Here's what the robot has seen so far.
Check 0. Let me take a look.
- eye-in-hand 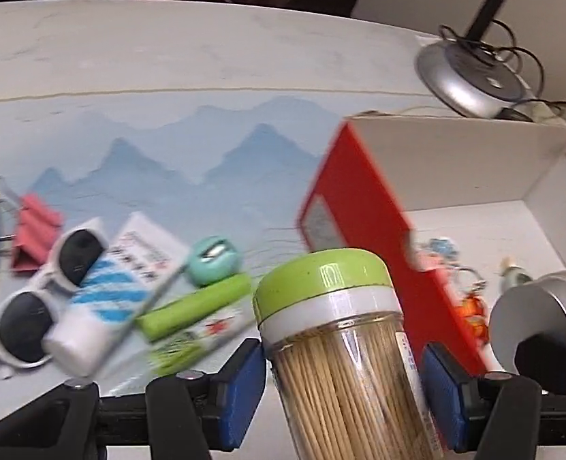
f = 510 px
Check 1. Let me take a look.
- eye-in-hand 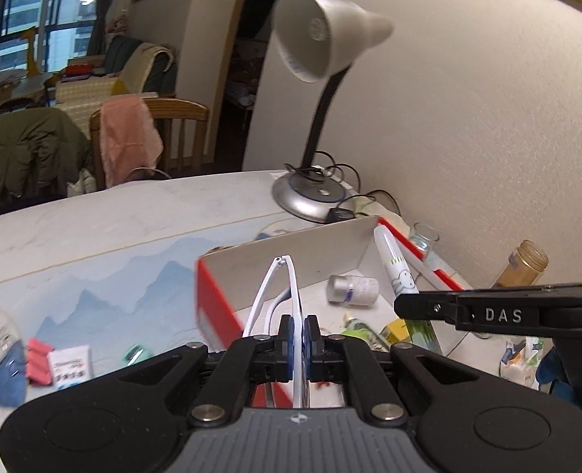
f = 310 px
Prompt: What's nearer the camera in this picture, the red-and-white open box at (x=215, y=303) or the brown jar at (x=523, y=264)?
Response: the red-and-white open box

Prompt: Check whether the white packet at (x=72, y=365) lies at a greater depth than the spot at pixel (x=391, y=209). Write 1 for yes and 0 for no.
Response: 0

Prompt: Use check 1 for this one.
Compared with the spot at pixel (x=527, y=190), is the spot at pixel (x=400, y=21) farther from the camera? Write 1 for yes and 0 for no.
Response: 1

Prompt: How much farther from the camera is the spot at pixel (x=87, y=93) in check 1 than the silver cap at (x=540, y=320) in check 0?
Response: 167.8 cm

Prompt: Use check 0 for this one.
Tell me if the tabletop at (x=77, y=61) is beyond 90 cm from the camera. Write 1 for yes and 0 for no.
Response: 0

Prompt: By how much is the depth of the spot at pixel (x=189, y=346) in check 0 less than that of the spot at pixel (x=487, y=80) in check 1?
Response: 17.9 cm

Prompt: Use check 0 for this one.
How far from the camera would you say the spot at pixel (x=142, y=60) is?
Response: around 49.4 cm

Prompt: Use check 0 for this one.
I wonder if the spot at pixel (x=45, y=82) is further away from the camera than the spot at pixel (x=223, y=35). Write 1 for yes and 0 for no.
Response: 0

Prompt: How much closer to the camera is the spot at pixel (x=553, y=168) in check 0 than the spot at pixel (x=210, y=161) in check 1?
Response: 181.6 cm

